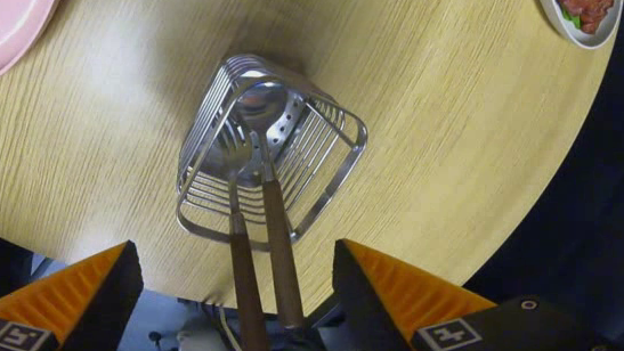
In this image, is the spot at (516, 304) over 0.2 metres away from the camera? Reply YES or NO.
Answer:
NO
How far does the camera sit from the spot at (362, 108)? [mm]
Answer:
That's 294 millimetres.
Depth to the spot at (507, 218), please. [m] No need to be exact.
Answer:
Maybe 0.44 metres.
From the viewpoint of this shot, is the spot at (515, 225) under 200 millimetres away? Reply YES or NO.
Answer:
NO
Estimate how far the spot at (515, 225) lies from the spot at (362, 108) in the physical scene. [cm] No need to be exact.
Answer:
I'd say 33 centimetres.
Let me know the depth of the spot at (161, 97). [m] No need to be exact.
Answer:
0.25 metres from the camera.
